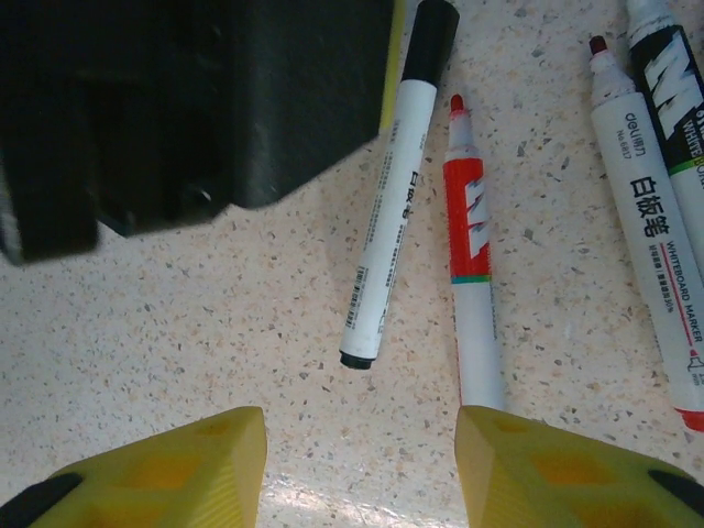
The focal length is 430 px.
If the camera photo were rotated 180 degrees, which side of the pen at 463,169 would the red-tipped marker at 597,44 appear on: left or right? Left.
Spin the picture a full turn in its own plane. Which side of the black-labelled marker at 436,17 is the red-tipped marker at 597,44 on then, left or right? Right.
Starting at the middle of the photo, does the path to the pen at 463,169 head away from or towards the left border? Away from.
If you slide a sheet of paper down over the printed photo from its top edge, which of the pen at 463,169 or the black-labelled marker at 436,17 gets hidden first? The black-labelled marker.
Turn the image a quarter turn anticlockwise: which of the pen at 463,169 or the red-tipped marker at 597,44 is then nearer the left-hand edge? The red-tipped marker.
